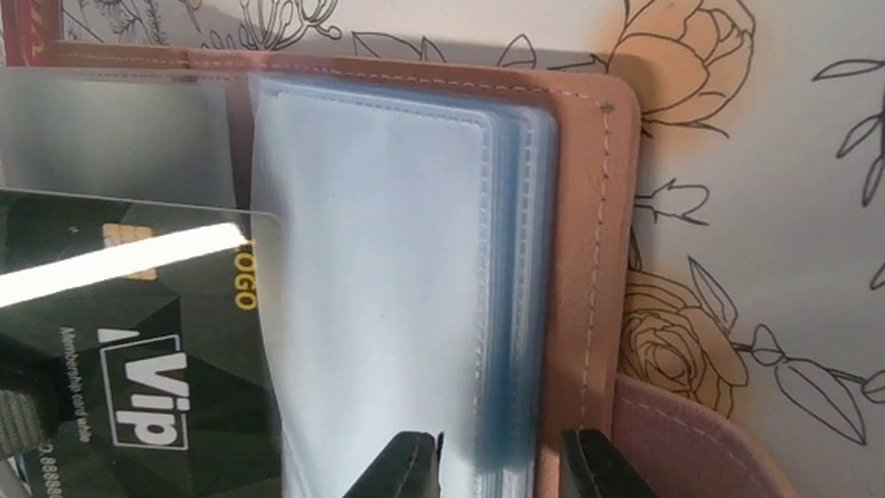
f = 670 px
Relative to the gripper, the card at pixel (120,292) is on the left.
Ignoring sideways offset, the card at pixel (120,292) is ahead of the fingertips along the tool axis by 0.03m.
